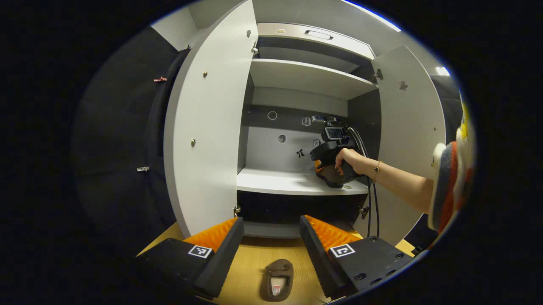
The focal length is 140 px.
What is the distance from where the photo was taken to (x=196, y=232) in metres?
0.147

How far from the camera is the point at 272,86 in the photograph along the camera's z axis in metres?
0.569

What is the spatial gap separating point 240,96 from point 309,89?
0.389 metres

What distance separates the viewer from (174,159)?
4.26 inches

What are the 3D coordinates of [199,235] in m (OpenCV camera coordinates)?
(-0.064, 0.083, 0.090)

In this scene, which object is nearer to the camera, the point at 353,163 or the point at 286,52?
the point at 353,163

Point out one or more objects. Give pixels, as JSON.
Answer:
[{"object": "brown fuzzy shoe", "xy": [278, 280]}, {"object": "bare forearm", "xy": [398, 180]}, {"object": "wooden floor", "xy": [250, 262]}]

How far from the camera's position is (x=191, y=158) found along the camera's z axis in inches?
5.60

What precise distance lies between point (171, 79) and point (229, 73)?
935 mm

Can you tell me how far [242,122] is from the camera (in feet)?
1.496

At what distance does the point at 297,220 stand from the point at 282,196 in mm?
193

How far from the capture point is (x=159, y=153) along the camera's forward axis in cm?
72.1

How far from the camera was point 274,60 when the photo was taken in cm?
34.2

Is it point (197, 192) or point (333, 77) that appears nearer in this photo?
point (197, 192)

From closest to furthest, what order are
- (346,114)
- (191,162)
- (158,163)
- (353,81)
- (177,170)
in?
(177,170)
(191,162)
(353,81)
(346,114)
(158,163)

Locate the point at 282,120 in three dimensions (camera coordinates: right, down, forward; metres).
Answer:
(0.054, -0.184, 0.609)

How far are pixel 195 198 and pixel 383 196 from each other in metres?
0.488

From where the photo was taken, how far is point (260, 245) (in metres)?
0.437
